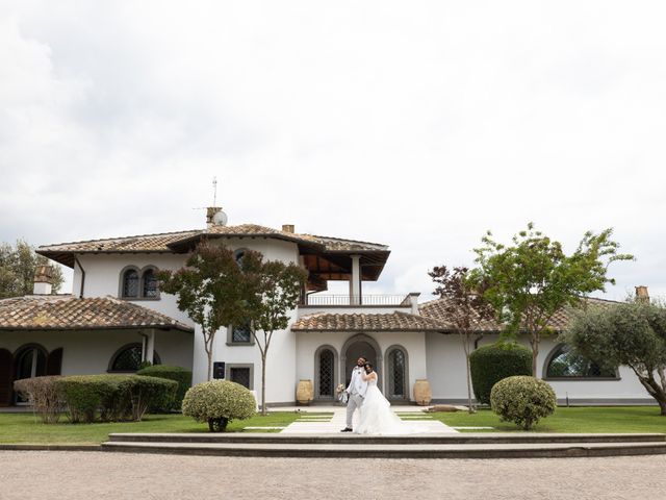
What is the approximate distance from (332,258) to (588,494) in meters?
20.2

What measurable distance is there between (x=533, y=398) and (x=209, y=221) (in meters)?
19.9

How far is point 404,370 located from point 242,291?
9102 millimetres

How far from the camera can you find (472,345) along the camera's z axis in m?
24.5

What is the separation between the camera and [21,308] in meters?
22.6

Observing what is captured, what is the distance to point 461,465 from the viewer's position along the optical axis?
916 centimetres

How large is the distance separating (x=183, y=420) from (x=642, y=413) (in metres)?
15.1

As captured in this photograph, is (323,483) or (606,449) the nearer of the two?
(323,483)

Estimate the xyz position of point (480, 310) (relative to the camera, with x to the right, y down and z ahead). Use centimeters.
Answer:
(520, 215, 1998)

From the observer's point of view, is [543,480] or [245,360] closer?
[543,480]

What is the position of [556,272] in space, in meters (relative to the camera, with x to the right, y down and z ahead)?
(7.68, 0.77, 19.47)

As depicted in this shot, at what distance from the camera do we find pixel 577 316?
742 inches

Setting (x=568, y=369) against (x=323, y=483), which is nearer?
(x=323, y=483)

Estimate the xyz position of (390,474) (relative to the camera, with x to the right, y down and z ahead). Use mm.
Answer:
(850, 3299, 8328)

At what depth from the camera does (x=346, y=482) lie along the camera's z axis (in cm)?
766

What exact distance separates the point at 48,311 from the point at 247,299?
9.67 meters

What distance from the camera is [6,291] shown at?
1537 inches

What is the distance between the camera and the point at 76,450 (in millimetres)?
10992

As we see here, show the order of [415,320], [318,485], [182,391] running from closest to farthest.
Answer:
1. [318,485]
2. [182,391]
3. [415,320]

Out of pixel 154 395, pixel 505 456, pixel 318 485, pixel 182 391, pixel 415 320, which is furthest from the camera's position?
pixel 415 320

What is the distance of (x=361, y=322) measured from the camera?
77.9 ft

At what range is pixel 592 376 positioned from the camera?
78.8 feet

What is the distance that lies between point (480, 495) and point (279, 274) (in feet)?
40.9
